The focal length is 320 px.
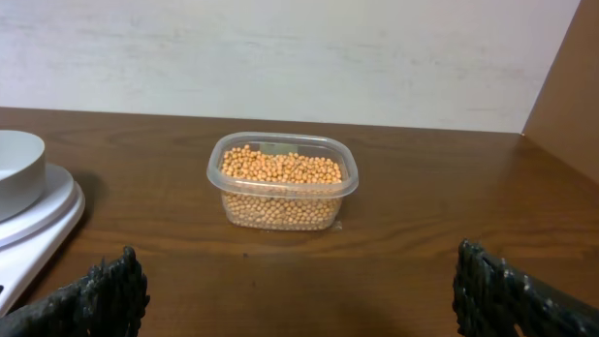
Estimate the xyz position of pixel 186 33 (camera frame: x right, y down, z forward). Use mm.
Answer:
(-190, -227, 521)

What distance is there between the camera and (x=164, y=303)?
263 mm

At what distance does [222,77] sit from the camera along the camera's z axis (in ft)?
1.859

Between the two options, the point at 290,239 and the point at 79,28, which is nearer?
the point at 290,239

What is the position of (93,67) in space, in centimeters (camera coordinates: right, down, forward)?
(-35.4, -17.4, 52.7)

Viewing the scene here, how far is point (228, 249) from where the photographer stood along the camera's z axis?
32.2cm

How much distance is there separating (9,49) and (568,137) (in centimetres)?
100.5

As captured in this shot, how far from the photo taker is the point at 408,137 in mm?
616

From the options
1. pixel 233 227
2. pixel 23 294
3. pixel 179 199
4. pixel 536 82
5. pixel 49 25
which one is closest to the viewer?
pixel 23 294

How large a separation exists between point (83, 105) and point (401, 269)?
0.591 metres

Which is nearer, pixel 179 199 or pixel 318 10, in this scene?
pixel 179 199

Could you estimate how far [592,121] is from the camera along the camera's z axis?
567mm

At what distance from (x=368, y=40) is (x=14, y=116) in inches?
25.27

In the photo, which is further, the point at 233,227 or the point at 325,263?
the point at 233,227

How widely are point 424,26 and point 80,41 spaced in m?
0.591

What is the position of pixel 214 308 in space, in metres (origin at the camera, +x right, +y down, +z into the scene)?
(-0.072, 0.118, 0.263)

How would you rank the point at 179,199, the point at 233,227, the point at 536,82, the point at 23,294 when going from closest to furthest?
the point at 23,294 < the point at 233,227 < the point at 179,199 < the point at 536,82

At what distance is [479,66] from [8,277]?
2.486 ft

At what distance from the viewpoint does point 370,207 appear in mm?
409

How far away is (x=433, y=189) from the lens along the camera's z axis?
0.460m

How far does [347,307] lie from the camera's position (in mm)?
278

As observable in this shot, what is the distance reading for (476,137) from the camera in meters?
0.658

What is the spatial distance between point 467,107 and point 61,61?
2.532 ft
